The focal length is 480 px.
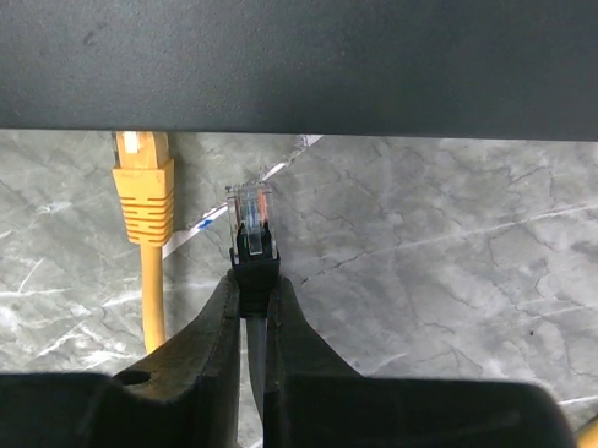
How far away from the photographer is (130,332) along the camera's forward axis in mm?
161

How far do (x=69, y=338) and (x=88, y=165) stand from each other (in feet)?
0.221

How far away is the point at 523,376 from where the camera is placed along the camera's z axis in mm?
165

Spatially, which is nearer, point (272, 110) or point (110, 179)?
point (272, 110)

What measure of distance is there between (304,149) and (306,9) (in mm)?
46

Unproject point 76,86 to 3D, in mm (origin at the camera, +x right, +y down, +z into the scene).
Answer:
(-46, -28, 96)

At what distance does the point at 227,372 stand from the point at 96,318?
0.100 meters

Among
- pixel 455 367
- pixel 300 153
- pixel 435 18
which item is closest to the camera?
pixel 435 18

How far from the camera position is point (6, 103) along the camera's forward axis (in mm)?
99

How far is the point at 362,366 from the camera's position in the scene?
0.543ft

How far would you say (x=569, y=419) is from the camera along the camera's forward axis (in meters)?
0.174

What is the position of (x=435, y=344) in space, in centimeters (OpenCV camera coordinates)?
(4.5, 4.0, 16.0)

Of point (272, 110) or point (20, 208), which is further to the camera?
point (20, 208)

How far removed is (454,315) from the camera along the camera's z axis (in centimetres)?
15.4

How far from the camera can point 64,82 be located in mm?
96

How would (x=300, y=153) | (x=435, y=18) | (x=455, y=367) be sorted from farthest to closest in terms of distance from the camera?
(x=455, y=367) → (x=300, y=153) → (x=435, y=18)

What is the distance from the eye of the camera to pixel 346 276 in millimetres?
148

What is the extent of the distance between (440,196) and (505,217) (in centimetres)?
2.0

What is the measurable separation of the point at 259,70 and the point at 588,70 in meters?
0.062

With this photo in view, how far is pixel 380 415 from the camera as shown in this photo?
0.032m

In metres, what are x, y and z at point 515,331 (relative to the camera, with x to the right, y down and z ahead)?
(0.069, 0.034, 0.157)

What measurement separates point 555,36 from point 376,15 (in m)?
0.033

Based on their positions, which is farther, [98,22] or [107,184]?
[107,184]
